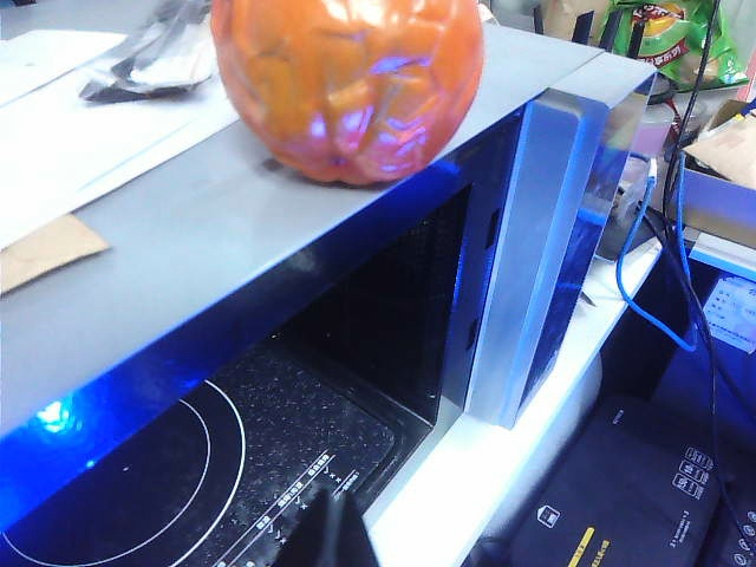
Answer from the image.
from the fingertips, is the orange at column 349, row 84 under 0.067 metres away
nope
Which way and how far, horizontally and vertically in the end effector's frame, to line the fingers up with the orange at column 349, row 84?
left 0.001 metres; up 0.059 metres
